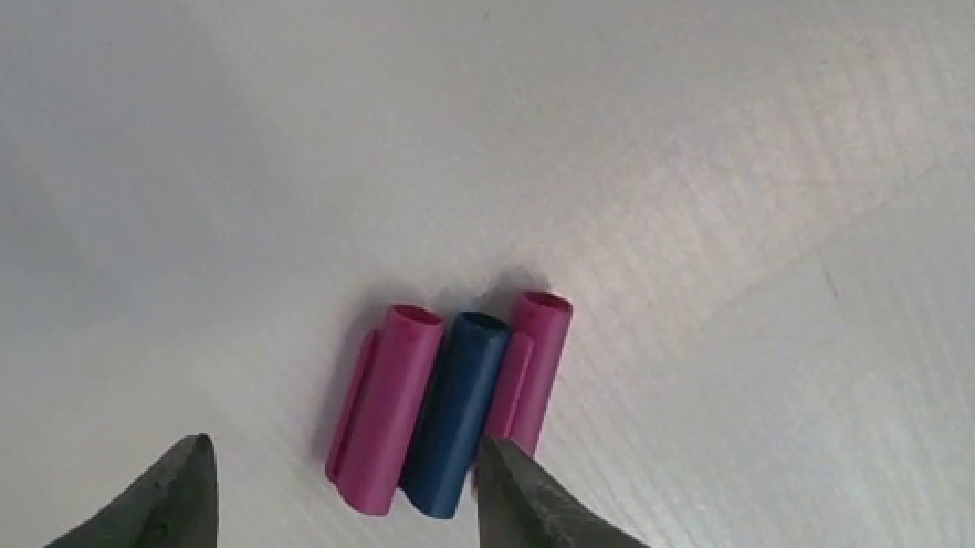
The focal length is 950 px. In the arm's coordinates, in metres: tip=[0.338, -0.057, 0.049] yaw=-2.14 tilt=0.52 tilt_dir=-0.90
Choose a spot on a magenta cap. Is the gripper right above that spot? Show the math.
Magenta cap: pixel (403, 345)
Where the gripper would land: (313, 360)
Gap right in the picture ≈ 0.016 m
Gap up in the picture ≈ 0.005 m
Picture right, in the arm's axes = (cos(yaw), sin(yaw)) = (cos(-2.14), sin(-2.14)) = (-0.539, -0.842)
Picture up, in the arm's axes = (-sin(yaw), cos(yaw)) = (0.842, -0.539)
Move = gap right × picture right + gap up × picture up = 0.016 × (-0.539, -0.842) + 0.005 × (0.842, -0.539) = (-0.004, -0.016) m
Target = tip + move = (0.338, -0.057) + (-0.004, -0.016) = (0.334, -0.073) m
Length of the move = √((-0.004)² + (-0.016)²) = 0.016 m
Lined up (within 0.02 m)? 0.016 < 0.02, so yes
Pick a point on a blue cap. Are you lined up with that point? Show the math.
Blue cap: pixel (441, 456)
Where the gripper would land: (313, 360)
Gap right in the picture ≈ 0.023 m
Gap up in the picture ≈ -0.019 m
Picture right, in the arm's axes = (cos(yaw), sin(yaw)) = (cos(-2.14), sin(-2.14)) = (-0.539, -0.842)
Picture up, in the arm's axes = (-sin(yaw), cos(yaw)) = (0.842, -0.539)
Move = gap right × picture right + gap up × picture up = 0.023 × (-0.539, -0.842) + (-0.019) × (0.842, -0.539) = (-0.028, -0.009) m
Target = tip + move = (0.338, -0.057) + (-0.028, -0.009) = (0.310, -0.066) m
Length of the move = √((-0.028)² + (-0.009)²) = 0.029 m
Lined up (within 0.02 m)? 0.029 ≥ 0.02, so no
